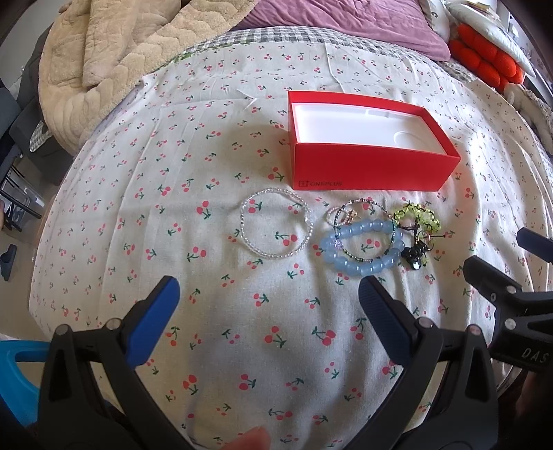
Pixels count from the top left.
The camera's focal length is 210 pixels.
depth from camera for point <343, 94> 7.6 inches
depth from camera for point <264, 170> 8.1 inches
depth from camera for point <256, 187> 7.8 inches
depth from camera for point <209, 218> 7.3 inches
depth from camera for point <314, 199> 7.6 inches
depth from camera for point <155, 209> 7.7 inches
